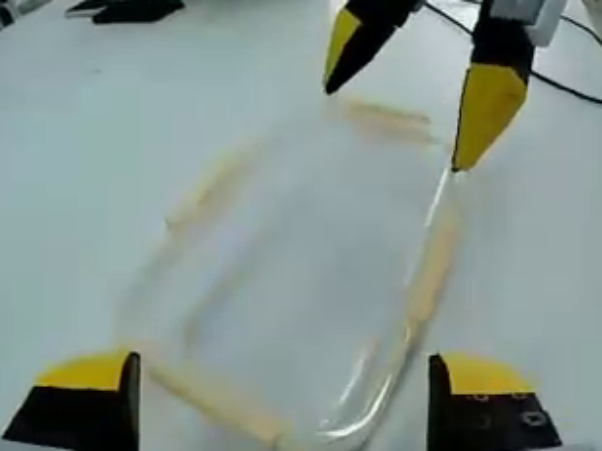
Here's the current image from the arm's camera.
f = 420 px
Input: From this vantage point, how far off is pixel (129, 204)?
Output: Around 28.8 centimeters.
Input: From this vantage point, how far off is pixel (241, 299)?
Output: Around 23.1 centimeters.
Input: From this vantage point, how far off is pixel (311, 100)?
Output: Around 36.6 centimeters.
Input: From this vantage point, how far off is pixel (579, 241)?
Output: Around 23.7 centimeters.
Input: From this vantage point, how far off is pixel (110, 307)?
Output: Around 22.9 centimeters.
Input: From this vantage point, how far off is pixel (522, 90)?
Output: Around 14.5 centimeters.
